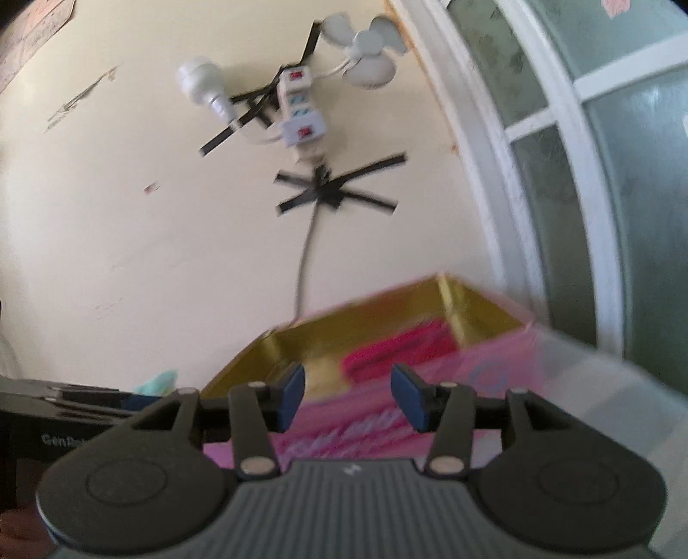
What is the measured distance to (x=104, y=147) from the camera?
0.46 m

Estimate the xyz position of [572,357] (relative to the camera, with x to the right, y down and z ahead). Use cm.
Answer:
(19.6, 5.3, 23.5)

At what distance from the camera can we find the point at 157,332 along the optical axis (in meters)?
0.53

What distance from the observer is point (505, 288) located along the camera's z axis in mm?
517

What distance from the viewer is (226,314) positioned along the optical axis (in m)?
0.53

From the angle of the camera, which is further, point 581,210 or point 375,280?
point 375,280

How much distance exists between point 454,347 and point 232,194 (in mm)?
439

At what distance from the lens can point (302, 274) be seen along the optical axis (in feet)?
1.73

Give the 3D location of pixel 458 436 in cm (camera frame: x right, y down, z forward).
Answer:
(2.5, 3.2, 6.7)

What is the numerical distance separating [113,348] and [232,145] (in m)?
0.48

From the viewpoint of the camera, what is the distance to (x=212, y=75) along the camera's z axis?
15.17 inches

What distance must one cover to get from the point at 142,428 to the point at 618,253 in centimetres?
38.1

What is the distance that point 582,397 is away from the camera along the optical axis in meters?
0.18

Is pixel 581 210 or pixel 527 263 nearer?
pixel 581 210

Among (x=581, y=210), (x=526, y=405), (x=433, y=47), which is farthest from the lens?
(x=433, y=47)

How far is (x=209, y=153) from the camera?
19.00 inches

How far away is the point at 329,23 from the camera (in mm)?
299

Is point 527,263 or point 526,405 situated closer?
point 526,405

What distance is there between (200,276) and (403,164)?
0.40 m

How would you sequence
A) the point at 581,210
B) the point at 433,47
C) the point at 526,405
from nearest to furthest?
1. the point at 526,405
2. the point at 581,210
3. the point at 433,47

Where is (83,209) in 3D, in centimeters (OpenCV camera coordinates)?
(-56.9, -18.9, 47.8)

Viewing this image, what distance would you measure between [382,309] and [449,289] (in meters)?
0.11

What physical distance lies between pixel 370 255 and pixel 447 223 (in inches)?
5.71
